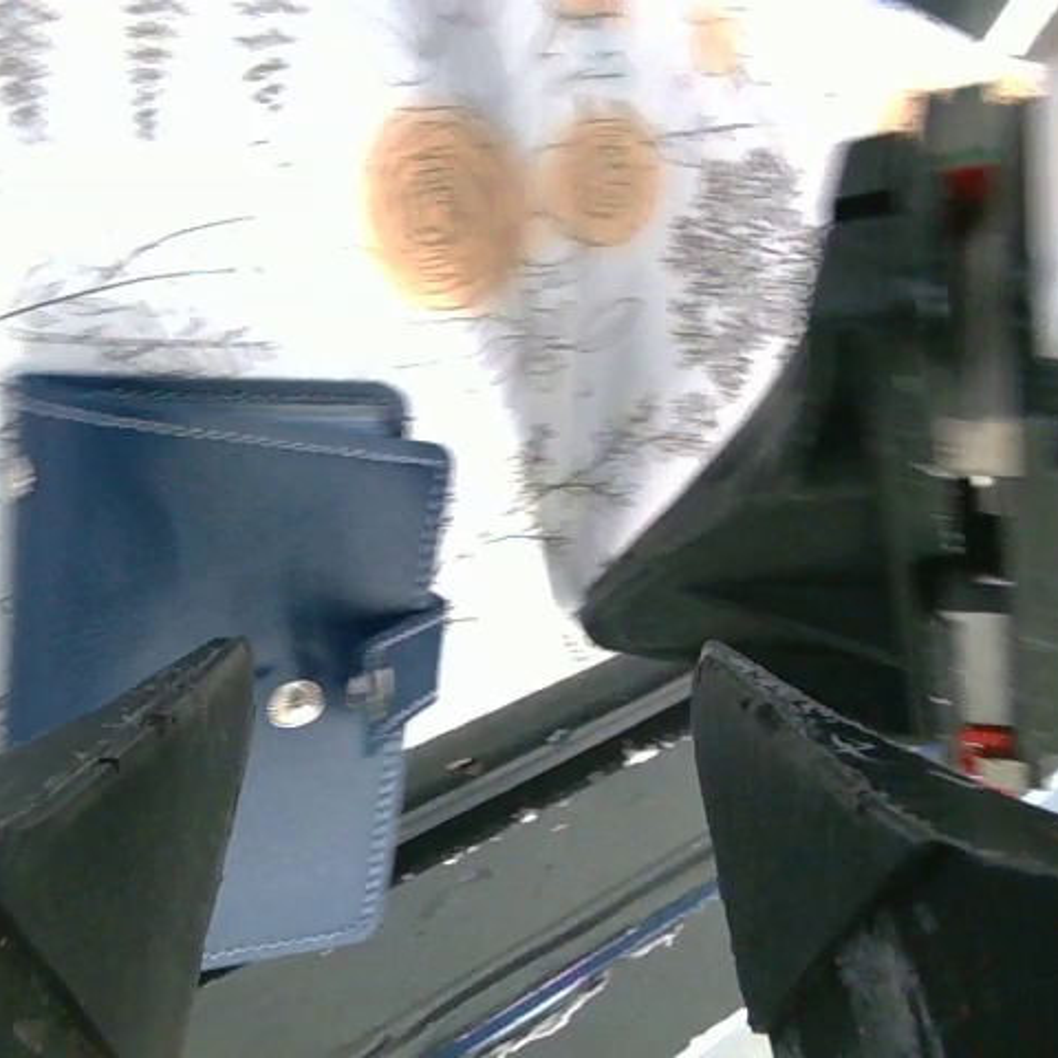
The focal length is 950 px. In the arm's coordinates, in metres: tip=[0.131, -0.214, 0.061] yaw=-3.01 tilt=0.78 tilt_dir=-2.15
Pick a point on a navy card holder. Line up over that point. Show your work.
Navy card holder: pixel (234, 497)
Where the gripper would land: (351, 582)
Error right in the image ≈ -0.019 m
Error up in the image ≈ 0.018 m
Image right, in the arm's axes = (cos(yaw), sin(yaw)) = (cos(-3.01), sin(-3.01)) = (-0.991, -0.131)
Image up, in the arm's axes = (-sin(yaw), cos(yaw)) = (0.131, -0.991)
Move = error right * image right + error up * image up = -0.019 * (-0.991, -0.131) + 0.018 * (0.131, -0.991) = (0.021, -0.015) m
New position = tip + move = (0.131, -0.214) + (0.021, -0.015) = (0.152, -0.229) m
Distance to move = sqrt(0.021^2 + (-0.015)^2) = 0.026 m
Lined up before the move (within 0.02 m)? 0.026 >= 0.02, so no
